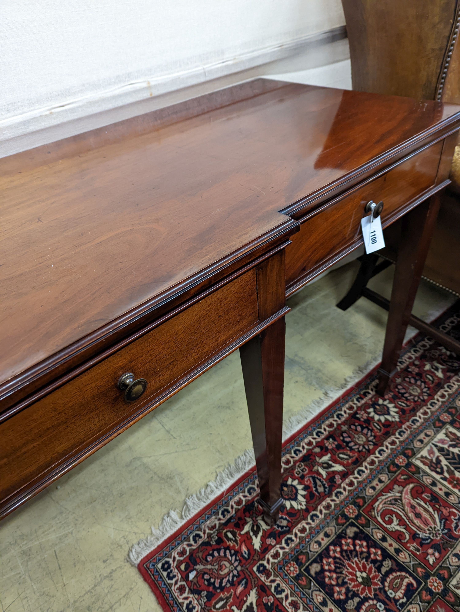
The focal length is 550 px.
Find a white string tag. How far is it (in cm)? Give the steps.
Position in the image: (372, 232)
Opposite edges: (372, 202), (373, 251)
Span in the image = sqrt((373 - 372)^2 + (251 - 202)^2) = 49 px
Actual span ≈ 9.0 cm
Depth = focal length * actual span / span in the image = 550 * 9.0 / 49 = 101.0 cm
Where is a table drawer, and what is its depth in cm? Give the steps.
Position in the image: (352, 212)
Opposite edges: (286, 267), (441, 149)
Span in the image = sqrt((441 - 286)^2 + (267 - 149)^2) = 195 px
Actual span ≈ 33.9 cm
Depth = focal length * actual span / span in the image = 550 * 33.9 / 195 = 95.6 cm
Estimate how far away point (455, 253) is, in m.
1.40
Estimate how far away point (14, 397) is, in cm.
62.6
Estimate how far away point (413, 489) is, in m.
1.30
